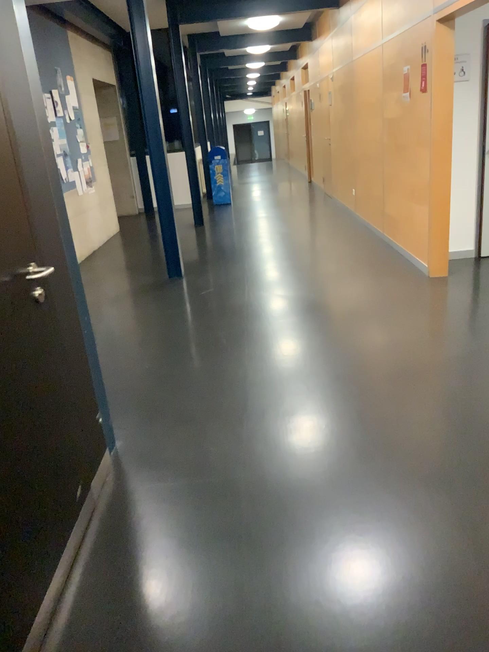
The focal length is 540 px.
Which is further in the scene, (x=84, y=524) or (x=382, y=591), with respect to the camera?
(x=84, y=524)

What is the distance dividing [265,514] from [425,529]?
58 centimetres

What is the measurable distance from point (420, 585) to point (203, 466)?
1.04m

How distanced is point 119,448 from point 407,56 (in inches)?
159

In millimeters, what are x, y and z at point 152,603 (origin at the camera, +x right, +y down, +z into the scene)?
(-287, 903, 1722)

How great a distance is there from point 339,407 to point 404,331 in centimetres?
110

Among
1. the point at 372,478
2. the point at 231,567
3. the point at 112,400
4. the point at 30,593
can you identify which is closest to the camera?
the point at 30,593

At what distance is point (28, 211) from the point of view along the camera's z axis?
179 centimetres

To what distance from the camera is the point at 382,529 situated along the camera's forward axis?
1930 millimetres

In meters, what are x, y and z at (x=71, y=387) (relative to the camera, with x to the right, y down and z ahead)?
(-0.66, 0.26, 2.09)

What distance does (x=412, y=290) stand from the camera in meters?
4.45

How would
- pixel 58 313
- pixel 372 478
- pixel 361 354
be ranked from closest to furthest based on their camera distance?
1. pixel 58 313
2. pixel 372 478
3. pixel 361 354

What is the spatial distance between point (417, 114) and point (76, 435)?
3.96 metres

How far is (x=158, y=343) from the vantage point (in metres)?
3.87

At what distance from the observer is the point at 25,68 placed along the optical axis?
5.73 feet

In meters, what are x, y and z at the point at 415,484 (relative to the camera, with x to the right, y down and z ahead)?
(0.68, 0.65, 2.15)

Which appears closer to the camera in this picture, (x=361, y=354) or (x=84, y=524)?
(x=84, y=524)

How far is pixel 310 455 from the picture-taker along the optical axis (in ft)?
7.89

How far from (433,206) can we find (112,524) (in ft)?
12.0

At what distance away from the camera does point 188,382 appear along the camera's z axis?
325 cm

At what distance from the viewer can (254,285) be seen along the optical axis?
195 inches

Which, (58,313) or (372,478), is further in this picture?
(372,478)

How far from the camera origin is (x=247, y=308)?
4402 millimetres
